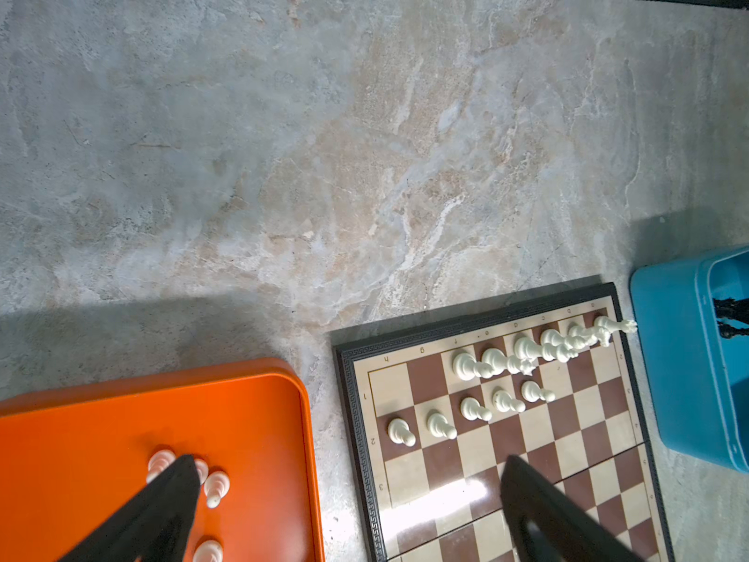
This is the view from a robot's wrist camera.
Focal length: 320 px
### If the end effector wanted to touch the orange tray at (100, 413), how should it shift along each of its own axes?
15.5 cm left, then 6.7 cm down, then 8.6 cm forward

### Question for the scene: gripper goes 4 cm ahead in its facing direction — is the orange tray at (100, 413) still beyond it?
yes

